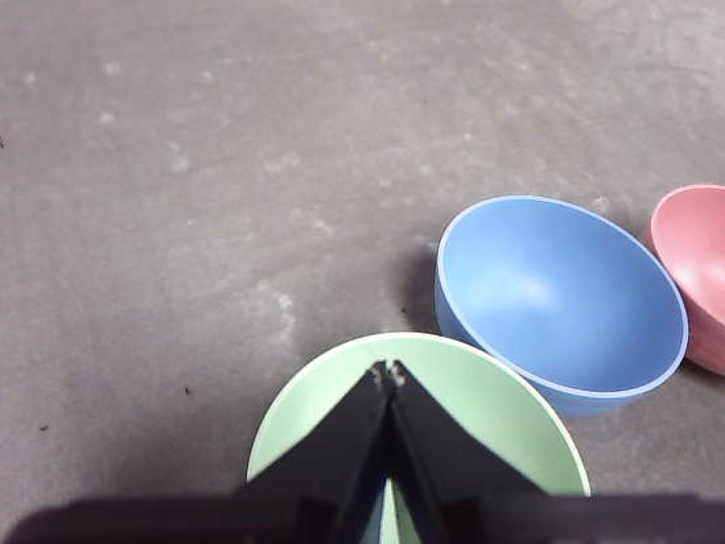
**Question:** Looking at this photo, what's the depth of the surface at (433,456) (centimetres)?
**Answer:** 8.9 cm.

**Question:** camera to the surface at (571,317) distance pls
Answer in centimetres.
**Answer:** 41.2 cm.

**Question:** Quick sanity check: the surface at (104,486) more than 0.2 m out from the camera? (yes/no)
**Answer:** Yes.

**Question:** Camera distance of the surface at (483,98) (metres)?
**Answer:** 0.612 m.

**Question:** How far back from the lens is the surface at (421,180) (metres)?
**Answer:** 0.513 m.

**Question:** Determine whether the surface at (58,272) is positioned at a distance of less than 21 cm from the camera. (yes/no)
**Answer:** No.

